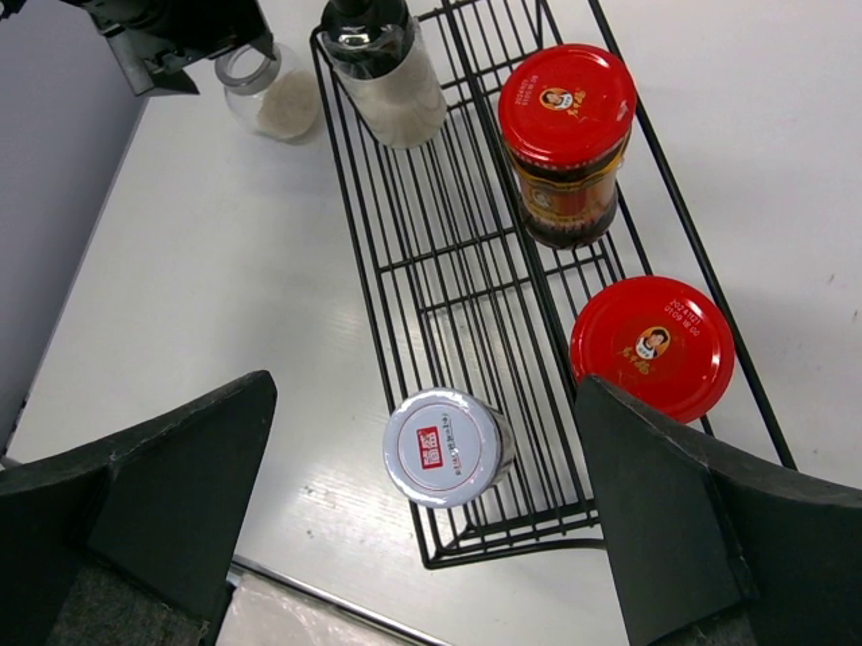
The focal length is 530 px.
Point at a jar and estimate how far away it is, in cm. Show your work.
Location: (570, 100)
Opposite edges: (503, 133), (622, 156)
Apparent span = √((622 - 503)² + (156 - 133)²) = 121 px
Real span ≈ 6.1 cm
Distance = focal length × real span / apparent span = 530 × 6.1 / 121 = 26.7 cm
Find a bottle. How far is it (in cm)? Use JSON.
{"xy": [372, 39], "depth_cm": 31.7}
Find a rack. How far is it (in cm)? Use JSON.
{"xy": [474, 306], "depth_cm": 52.7}
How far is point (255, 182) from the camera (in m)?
0.62
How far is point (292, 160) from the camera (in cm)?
61.9
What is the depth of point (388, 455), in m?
0.28
